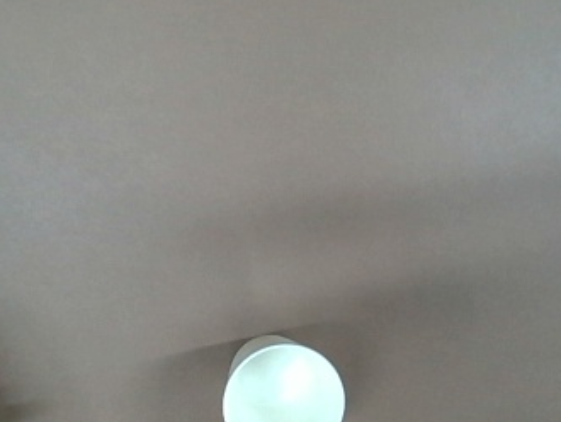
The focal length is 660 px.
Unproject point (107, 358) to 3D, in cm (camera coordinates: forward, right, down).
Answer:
(46.9, -12.5, 10.7)

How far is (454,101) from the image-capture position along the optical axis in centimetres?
50.5

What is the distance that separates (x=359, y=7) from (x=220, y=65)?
111 mm

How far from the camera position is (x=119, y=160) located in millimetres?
470

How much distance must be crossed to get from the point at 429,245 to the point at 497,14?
18.1cm

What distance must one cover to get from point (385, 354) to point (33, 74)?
326 millimetres

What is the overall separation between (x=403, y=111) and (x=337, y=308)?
0.15 metres

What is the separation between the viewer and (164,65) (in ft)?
1.55

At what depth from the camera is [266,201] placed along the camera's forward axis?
1.590 ft

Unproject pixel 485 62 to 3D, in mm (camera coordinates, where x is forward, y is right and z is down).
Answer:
(508, 155, -112)

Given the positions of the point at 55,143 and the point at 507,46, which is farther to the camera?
the point at 507,46

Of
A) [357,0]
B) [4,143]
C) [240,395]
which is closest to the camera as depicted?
[240,395]

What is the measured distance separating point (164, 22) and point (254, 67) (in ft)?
0.23

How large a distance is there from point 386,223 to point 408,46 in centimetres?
13.2

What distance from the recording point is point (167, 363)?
0.47m

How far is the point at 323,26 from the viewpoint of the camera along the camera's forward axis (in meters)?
0.49

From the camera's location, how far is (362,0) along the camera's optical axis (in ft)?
1.62

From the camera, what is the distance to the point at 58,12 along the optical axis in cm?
46.3

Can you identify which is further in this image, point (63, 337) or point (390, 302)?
point (390, 302)

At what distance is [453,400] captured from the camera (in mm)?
507

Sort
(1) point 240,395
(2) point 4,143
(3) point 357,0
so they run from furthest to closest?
(3) point 357,0 > (2) point 4,143 > (1) point 240,395

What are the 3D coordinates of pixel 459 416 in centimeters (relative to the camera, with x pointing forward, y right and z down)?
(50.8, 14.1, 16.1)
